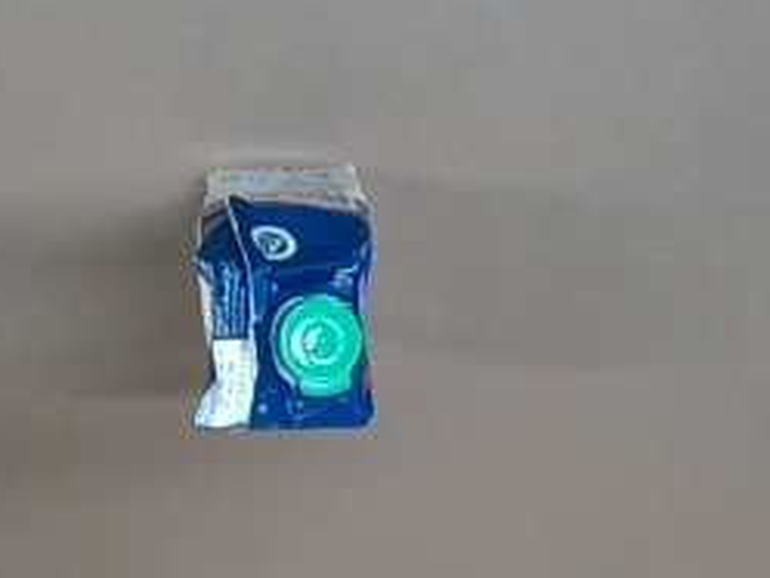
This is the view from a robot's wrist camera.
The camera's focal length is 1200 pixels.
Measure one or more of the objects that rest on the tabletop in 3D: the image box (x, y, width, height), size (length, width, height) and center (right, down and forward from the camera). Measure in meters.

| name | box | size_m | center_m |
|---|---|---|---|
| blue milk carton | [195, 167, 179, 263] | [0.080, 0.064, 0.202] | [-0.045, -0.009, 0.524] |

